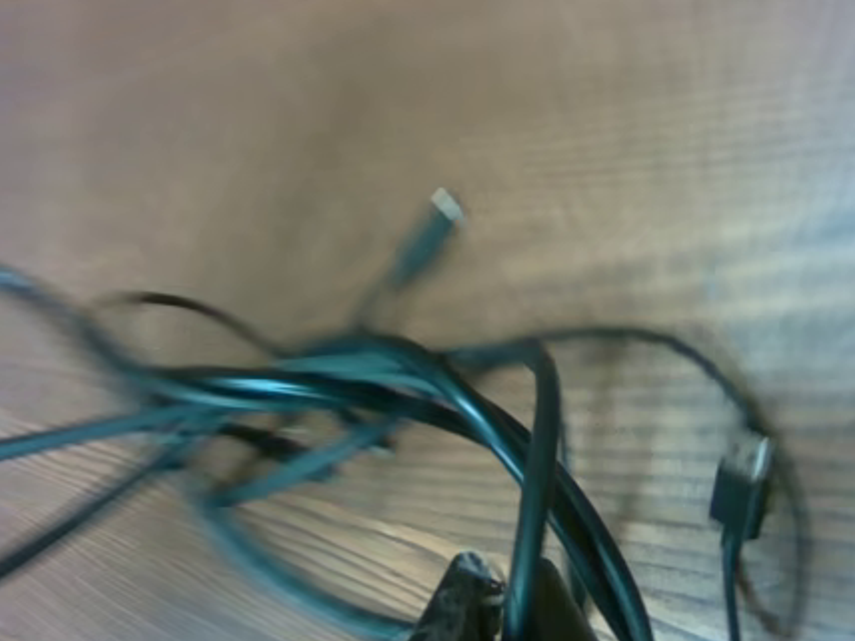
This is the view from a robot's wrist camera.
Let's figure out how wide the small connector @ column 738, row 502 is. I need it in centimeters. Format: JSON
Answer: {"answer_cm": 1.5}
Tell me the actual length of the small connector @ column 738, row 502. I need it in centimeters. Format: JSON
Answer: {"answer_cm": 2.9}
